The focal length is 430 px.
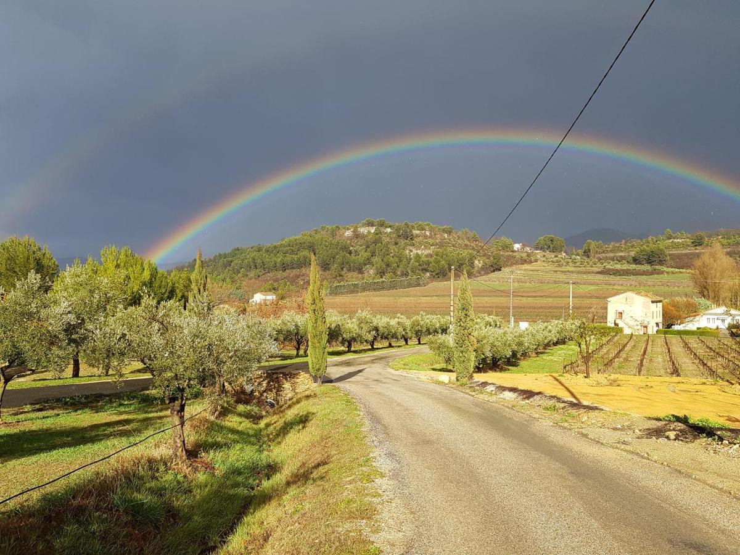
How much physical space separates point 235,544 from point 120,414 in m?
18.5

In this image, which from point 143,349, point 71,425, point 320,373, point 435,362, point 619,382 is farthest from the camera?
point 435,362

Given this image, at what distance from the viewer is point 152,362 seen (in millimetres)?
15758

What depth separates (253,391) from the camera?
34.2 meters

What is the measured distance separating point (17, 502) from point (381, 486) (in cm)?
980

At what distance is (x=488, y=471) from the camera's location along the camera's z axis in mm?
12797

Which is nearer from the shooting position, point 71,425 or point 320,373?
point 71,425

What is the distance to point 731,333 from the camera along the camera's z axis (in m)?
78.1

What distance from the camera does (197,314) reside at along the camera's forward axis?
1906 centimetres

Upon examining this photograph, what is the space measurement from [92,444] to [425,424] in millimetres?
14712

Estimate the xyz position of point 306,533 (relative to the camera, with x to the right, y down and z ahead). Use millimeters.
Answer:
(-1434, 5797, 9648)

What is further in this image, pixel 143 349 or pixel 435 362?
pixel 435 362

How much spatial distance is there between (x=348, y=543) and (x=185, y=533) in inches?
253

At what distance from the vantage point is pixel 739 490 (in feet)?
34.7

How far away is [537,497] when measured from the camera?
10.6m

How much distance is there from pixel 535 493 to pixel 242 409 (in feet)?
79.0

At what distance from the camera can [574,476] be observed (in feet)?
39.5

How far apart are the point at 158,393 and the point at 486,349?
128 ft

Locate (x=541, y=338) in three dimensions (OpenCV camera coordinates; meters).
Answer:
(29.62, 10.58, 73.38)

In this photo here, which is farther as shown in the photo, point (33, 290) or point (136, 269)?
point (136, 269)

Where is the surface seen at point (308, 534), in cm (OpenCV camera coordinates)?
(-137, 574, 949)

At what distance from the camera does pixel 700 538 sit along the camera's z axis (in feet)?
27.4

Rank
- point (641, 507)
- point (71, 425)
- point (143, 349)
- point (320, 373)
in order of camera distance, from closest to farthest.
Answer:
1. point (641, 507)
2. point (143, 349)
3. point (71, 425)
4. point (320, 373)
